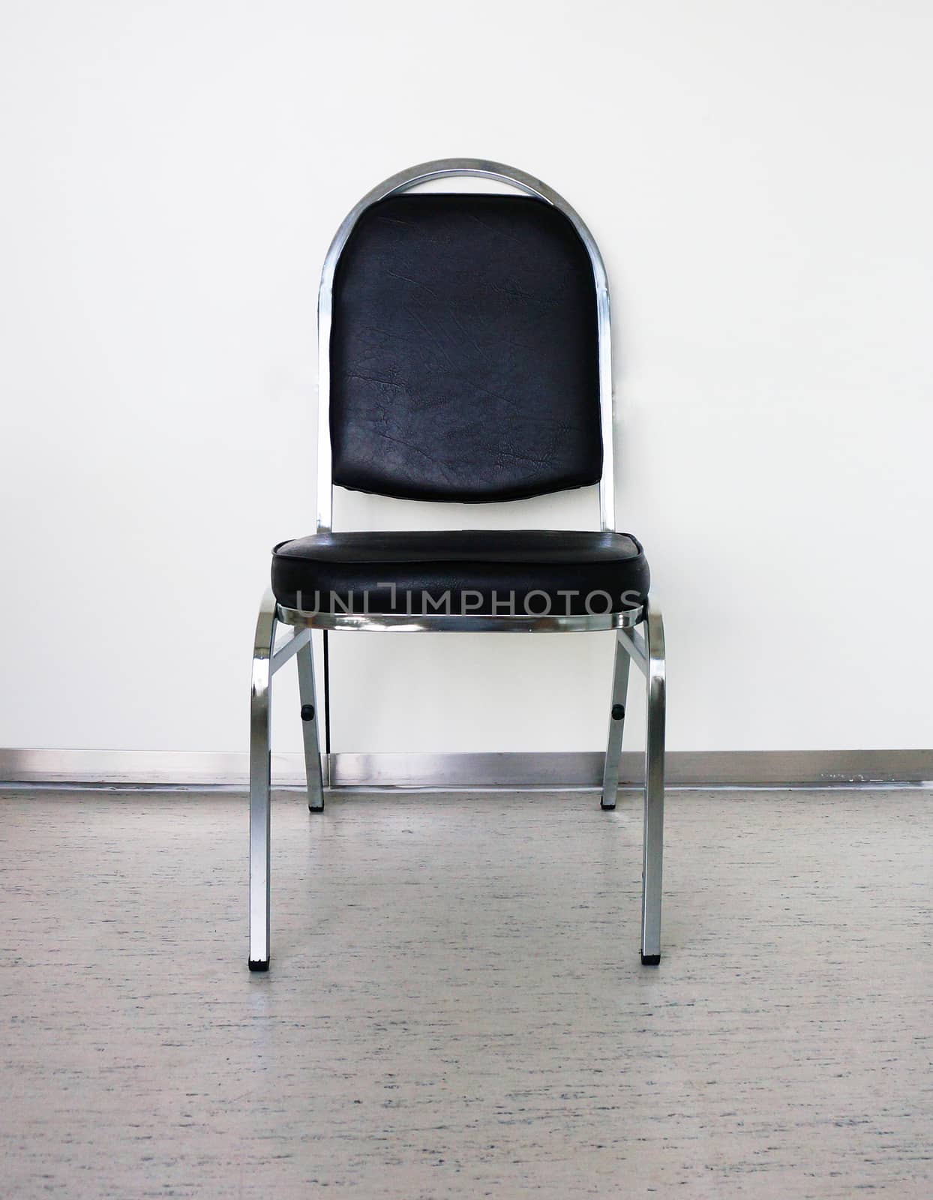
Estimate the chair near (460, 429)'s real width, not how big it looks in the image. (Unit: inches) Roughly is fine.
about 15 in

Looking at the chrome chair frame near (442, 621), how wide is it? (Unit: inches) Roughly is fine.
about 17 in

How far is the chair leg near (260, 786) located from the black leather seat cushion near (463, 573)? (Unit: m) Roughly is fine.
about 0.31 m

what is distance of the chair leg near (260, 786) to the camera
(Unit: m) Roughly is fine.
about 1.68 m

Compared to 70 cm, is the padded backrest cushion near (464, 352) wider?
no

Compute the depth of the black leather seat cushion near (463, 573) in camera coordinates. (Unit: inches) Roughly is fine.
about 65 in

